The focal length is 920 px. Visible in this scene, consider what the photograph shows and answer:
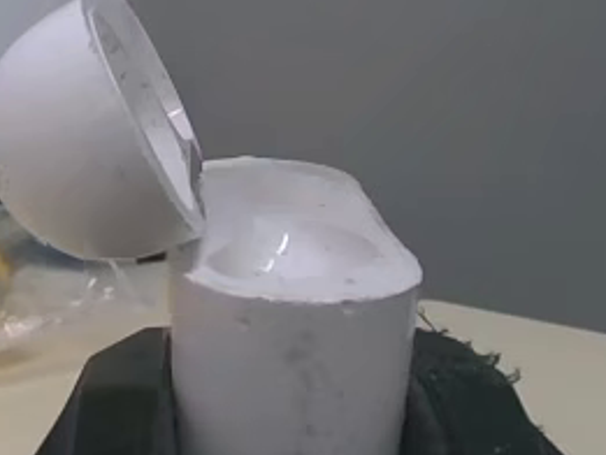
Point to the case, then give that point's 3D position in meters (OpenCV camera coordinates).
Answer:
(291, 347), at (-0.001, 0.009, 0.071)

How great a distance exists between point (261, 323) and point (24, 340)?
471 millimetres

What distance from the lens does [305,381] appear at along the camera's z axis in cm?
7.1

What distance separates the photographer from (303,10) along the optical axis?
0.85m

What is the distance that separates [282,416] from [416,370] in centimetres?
1.5

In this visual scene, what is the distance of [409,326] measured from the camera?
0.251ft

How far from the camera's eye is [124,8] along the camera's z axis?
0.08 m

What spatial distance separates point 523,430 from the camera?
0.07 metres

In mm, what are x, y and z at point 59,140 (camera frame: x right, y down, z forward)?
(-19, -7, 71)

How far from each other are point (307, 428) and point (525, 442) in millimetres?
17

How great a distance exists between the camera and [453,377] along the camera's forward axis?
0.262 feet

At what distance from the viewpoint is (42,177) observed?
0.07 m

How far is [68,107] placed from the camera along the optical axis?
71 millimetres

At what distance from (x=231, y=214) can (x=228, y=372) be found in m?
0.01

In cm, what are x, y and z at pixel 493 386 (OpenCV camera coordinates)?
(1.6, 1.3, 7.9)
